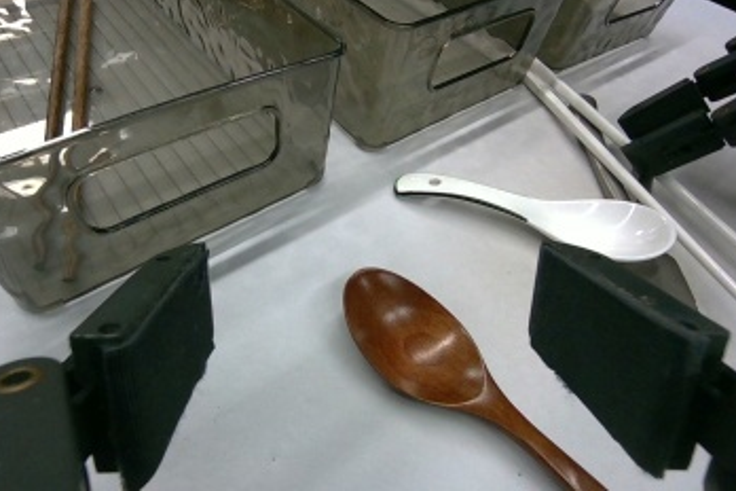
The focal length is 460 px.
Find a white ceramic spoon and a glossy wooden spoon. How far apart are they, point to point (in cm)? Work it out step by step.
White ceramic spoon: at (614, 227), depth ≈ 22.9 cm
Glossy wooden spoon: at (415, 343), depth ≈ 17.6 cm
Gap across the image ≈ 11.8 cm
Depth gap = 22.9 - 17.6 = 5.3 cm
Total distance = √(gap across the image² + depth gap²) = √(11.8² + 5.3²) = 12.9 cm
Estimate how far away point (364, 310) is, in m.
0.181
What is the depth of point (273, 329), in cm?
19.1
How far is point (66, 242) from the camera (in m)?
0.164
